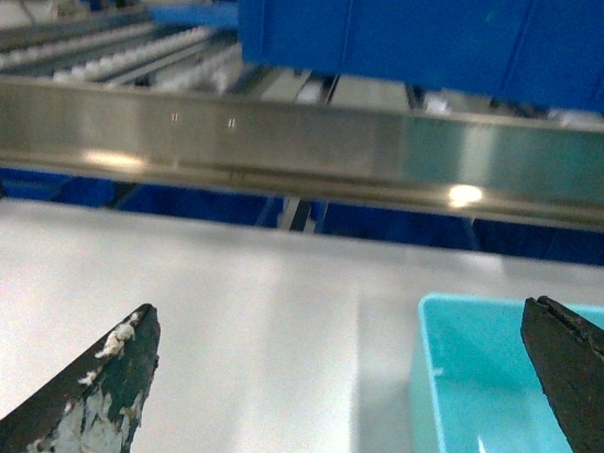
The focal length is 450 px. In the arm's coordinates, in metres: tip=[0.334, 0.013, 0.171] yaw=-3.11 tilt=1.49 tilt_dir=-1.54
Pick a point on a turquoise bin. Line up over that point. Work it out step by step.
Turquoise bin: pixel (462, 385)
Where the gripper would land: below the image
Error right in the image ~ 0.130 m
Error up in the image ~ 0.148 m
Image right, in the arm's axes = (cos(yaw), sin(yaw)) = (cos(-3.11), sin(-3.11)) = (-1.000, -0.032)
Image up, in the arm's axes = (-sin(yaw), cos(yaw)) = (0.032, -1.000)
Move = error right * image right + error up * image up = 0.130 * (-1.000, -0.032) + 0.148 * (0.032, -1.000) = (-0.125, -0.152) m
New position = tip + move = (0.334, 0.013) + (-0.125, -0.152) = (0.209, -0.139) m
Distance to move = sqrt((-0.125)**2 + (-0.152)**2) = 0.197 m
Already lined up (within 0.02 m)? 0.197 >= 0.02, so no
